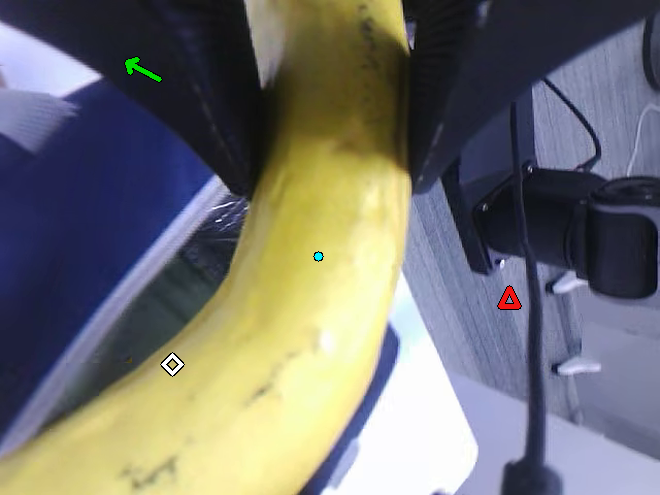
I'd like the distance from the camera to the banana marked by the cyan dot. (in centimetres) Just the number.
8.8
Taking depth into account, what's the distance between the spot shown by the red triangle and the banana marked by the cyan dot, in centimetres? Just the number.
197.4
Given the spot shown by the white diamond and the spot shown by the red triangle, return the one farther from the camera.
spot shown by the red triangle
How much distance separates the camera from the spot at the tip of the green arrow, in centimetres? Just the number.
6.8
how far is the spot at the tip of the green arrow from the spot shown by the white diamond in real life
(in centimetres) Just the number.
4.6
